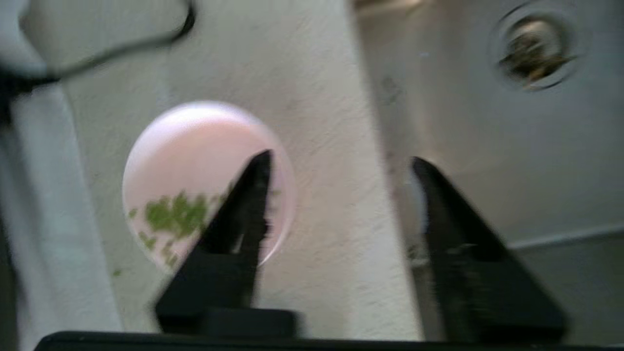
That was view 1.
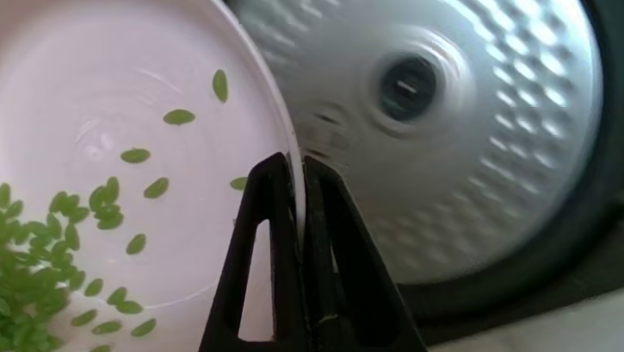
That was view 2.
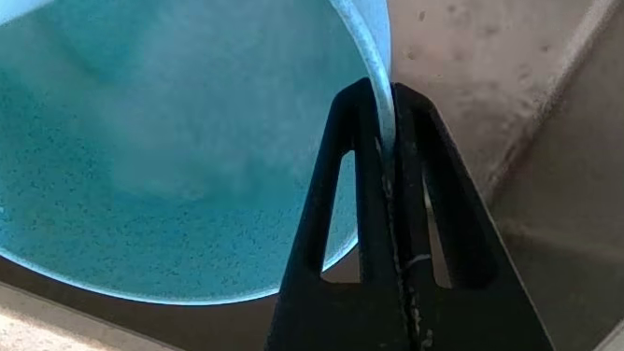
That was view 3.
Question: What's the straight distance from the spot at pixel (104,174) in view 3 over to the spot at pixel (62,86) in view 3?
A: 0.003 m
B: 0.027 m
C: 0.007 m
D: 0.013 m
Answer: B

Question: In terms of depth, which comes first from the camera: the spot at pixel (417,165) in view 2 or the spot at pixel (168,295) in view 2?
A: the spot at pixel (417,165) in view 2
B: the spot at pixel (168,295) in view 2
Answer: B

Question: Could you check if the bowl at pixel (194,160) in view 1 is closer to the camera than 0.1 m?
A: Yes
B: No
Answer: B

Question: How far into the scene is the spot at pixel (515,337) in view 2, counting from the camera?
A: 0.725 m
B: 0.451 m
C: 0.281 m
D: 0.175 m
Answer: B

